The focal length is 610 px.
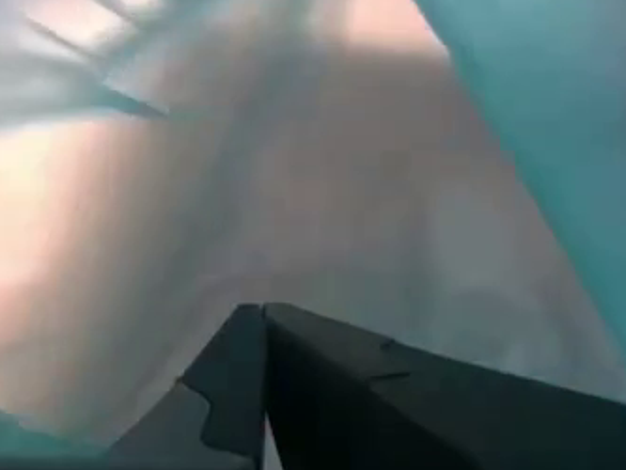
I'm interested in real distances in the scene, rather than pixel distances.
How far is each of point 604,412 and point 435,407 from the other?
0.01 m

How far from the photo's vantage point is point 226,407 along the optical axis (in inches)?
2.57

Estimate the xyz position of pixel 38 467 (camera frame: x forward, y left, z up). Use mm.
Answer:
(34, 16, -14)

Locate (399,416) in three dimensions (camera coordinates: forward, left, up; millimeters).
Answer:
(59, -8, -17)

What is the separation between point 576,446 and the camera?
51 millimetres

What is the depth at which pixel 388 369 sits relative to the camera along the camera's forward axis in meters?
0.07

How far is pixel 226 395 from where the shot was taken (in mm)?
69

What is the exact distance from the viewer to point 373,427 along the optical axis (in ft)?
0.21

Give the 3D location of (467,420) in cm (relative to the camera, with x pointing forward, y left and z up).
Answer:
(5.7, -1.3, -1.6)

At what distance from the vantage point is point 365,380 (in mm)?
67

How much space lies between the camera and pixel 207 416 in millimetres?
62

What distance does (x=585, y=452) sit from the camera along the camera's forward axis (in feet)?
0.16

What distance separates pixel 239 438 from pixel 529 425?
0.03m

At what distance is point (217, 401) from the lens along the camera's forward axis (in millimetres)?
66
